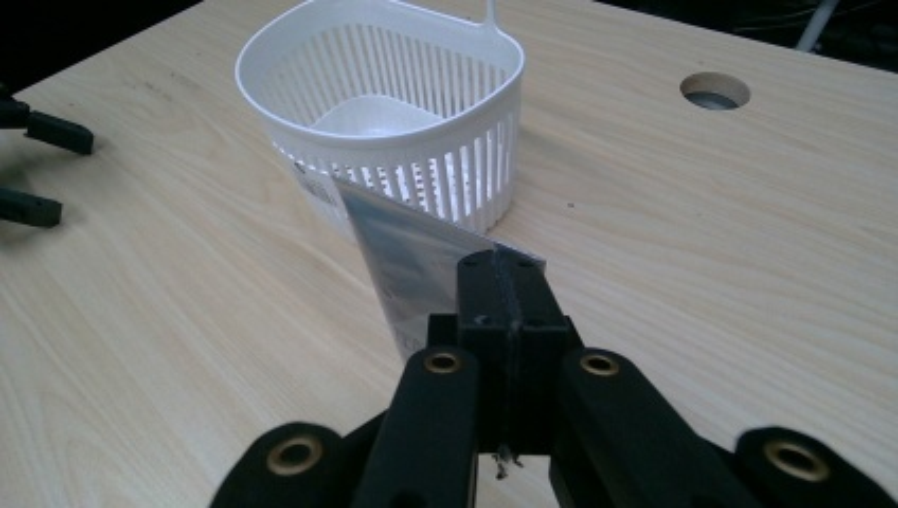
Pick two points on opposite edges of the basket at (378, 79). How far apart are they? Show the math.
Real size ≈ 12.4 cm
Opposite edges: (263, 118), (517, 118)
Size in the image = 517 − 263 = 254 px
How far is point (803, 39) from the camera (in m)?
1.372
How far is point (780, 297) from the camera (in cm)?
24.5
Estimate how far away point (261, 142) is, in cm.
37.3
